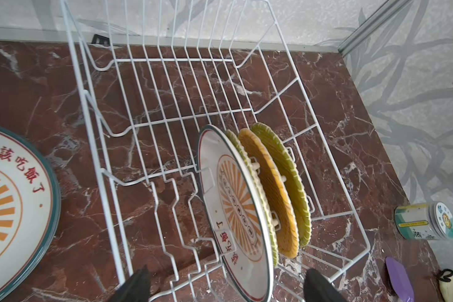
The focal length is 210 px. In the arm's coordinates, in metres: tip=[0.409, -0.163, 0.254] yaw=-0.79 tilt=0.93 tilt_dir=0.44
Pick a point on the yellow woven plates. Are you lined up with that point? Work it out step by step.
Yellow woven plates: pixel (277, 195)
Spot straight below the gripper: (157, 262)
Error right in the image ~ 0.098 m
Error up in the image ~ 0.065 m
Image right, in the arm's axes = (cos(yaw), sin(yaw)) = (cos(-0.79), sin(-0.79)) = (0.704, -0.710)
Image up, in the arm's axes = (-sin(yaw), cos(yaw)) = (0.710, 0.704)
Move = error right * image right + error up * image up = 0.098 * (0.704, -0.710) + 0.065 * (0.710, 0.704) = (0.115, -0.024) m
Target = tip + move = (0.409, -0.163) + (0.115, -0.024) = (0.524, -0.187) m
Distance to move = sqrt(0.115**2 + (-0.024)**2) = 0.117 m
Lined up (within 0.02 m)? 0.117 >= 0.02, so no
